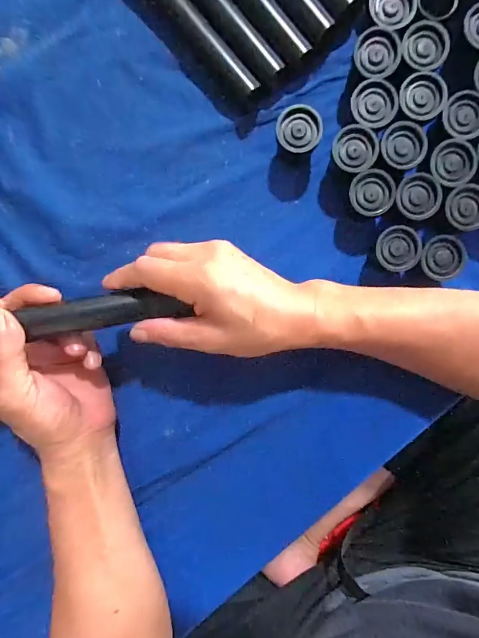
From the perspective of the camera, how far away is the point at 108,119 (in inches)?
12.49

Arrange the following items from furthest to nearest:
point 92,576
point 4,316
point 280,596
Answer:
point 280,596 → point 92,576 → point 4,316

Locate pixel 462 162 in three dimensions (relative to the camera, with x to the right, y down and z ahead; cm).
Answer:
(17.3, -12.1, 27.4)

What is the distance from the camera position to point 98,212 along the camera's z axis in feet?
1.051

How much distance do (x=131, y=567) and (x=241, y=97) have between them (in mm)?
396

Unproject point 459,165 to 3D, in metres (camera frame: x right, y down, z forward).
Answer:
(0.172, -0.119, 0.274)

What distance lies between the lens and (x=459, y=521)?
1.375 feet

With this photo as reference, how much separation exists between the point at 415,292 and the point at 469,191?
3.59 inches

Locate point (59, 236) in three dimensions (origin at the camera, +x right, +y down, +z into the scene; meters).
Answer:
(-0.160, -0.072, 0.323)

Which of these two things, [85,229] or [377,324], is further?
[85,229]

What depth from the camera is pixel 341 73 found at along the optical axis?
30.0cm

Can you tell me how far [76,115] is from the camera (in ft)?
1.042

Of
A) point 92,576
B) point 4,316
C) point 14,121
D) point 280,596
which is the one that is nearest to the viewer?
point 4,316

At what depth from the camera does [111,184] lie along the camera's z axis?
1.049ft

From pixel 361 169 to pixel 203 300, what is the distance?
167 millimetres

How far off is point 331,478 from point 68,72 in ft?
1.432

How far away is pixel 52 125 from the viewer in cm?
31.8

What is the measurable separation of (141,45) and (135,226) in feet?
0.493

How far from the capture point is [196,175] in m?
0.318

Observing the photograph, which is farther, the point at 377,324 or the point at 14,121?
the point at 14,121

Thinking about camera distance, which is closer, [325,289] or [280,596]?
[325,289]

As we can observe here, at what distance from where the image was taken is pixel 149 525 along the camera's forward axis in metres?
0.320

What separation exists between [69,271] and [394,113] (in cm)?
30.0
